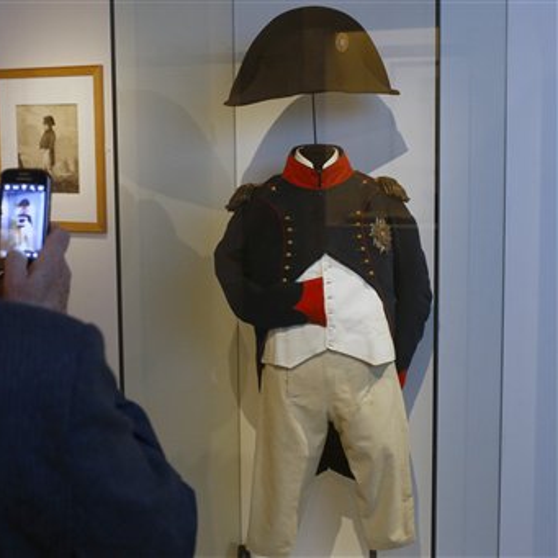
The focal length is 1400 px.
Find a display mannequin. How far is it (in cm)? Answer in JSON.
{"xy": [323, 297], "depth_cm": 365.8}
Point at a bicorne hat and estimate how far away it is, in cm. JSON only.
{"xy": [310, 58], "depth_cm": 360.4}
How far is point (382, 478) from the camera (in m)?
3.721
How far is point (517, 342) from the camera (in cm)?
419.5
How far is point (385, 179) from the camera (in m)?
3.591
